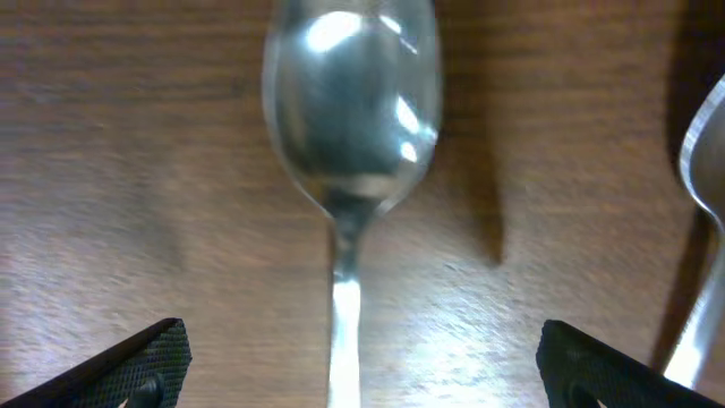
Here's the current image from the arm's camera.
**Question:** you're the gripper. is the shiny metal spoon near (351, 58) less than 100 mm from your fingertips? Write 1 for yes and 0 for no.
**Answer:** 1

